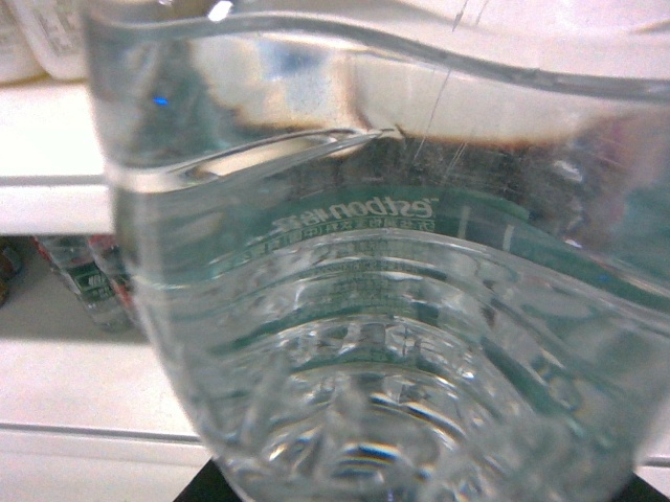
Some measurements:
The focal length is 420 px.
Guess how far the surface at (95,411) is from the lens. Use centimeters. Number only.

42

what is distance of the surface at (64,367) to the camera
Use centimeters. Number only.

46

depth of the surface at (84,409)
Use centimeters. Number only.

42

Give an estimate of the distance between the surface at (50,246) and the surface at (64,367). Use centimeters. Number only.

14

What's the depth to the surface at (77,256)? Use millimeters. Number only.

425

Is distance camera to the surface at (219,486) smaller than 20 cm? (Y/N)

Y

